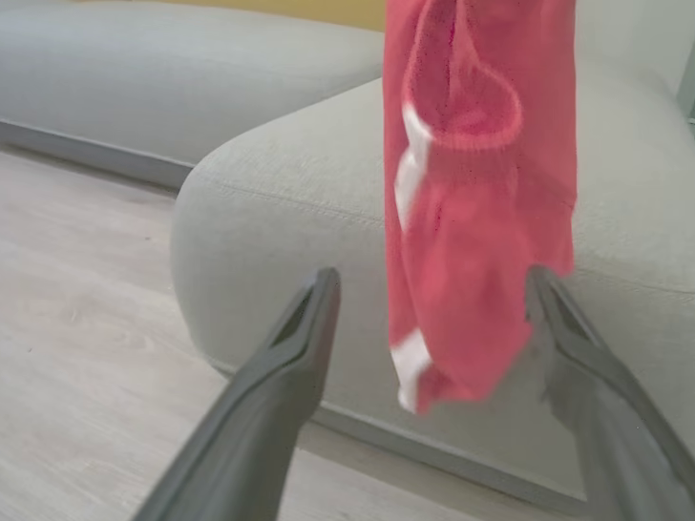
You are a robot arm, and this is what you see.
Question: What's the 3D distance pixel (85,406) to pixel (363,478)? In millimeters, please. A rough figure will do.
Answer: Approximately 388 millimetres

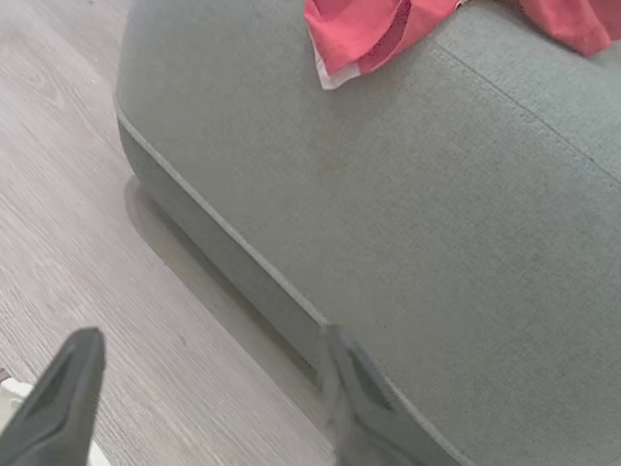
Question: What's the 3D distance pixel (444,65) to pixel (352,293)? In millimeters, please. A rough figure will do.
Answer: Approximately 186 millimetres

